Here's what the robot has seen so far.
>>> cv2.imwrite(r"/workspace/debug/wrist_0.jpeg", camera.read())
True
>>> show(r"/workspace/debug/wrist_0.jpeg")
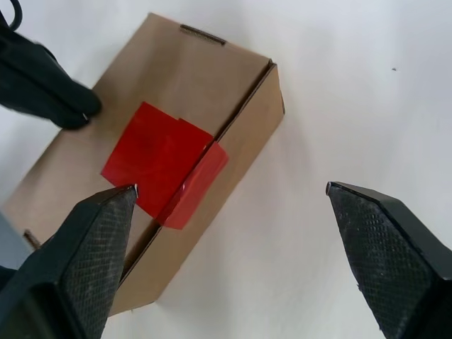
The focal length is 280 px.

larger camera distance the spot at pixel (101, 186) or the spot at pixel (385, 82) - the spot at pixel (385, 82)
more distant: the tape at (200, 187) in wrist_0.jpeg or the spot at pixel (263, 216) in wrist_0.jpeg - the spot at pixel (263, 216) in wrist_0.jpeg
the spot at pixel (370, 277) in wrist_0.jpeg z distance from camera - 7.7 cm
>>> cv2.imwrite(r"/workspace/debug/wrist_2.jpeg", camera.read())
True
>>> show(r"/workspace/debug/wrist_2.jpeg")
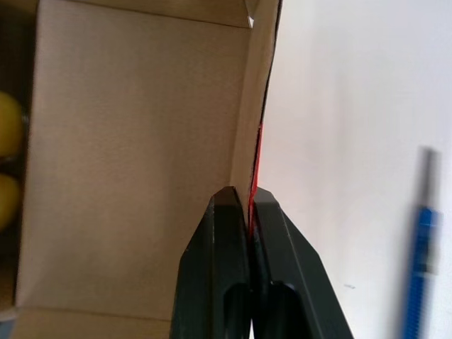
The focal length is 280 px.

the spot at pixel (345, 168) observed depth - 19.2 cm
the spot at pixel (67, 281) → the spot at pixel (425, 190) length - 22.6 cm
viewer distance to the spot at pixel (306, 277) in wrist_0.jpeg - 15.9 cm
